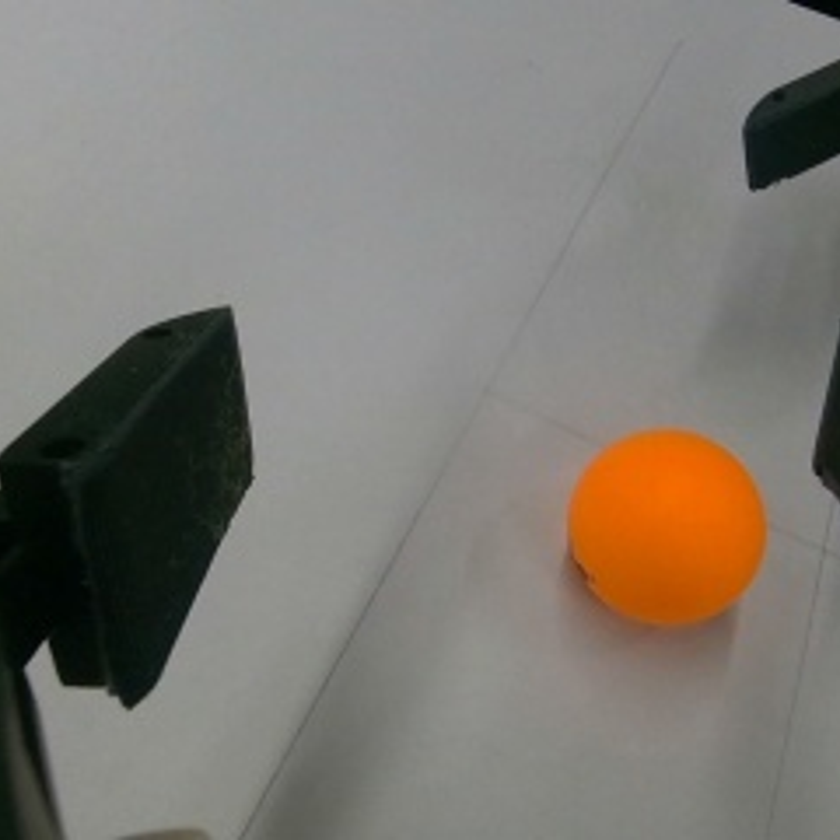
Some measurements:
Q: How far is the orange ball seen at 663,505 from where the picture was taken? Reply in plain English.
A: The camera sees the orange ball seen at 663,505 at a depth of 14.2 cm.
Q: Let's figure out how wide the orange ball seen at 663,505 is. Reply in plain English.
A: The span of the orange ball seen at 663,505 from edge to edge is 3.8 cm.
